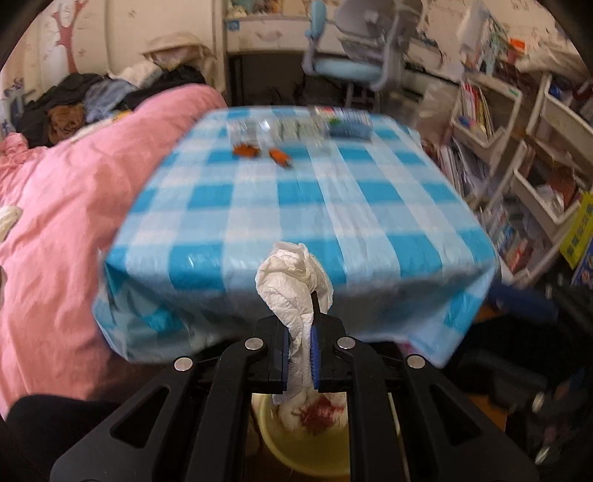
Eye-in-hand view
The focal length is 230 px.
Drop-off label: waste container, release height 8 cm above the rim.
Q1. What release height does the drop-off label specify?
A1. The label specifies a release height of 8 cm above the rim.

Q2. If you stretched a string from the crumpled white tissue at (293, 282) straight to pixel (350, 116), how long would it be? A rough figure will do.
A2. approximately 15 in

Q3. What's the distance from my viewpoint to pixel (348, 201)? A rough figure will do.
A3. approximately 11 in

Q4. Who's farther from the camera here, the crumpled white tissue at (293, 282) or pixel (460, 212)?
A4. pixel (460, 212)

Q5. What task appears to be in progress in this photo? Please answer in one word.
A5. Cleaning

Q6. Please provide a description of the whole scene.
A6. A black gripper holds a crumpled white tissue above a pale yellow container in a cluttered room. Behind it is a surface covered with a blue and white checked cloth, on which clear plastic packaging and small orange items rest. A bed with pink bedding is on the left, an office chair stands at the back, and crowded shelves line the right side.

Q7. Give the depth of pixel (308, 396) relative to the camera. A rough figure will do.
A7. approximately 17 in

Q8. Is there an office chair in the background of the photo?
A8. Yes, there is an office chair in the background.

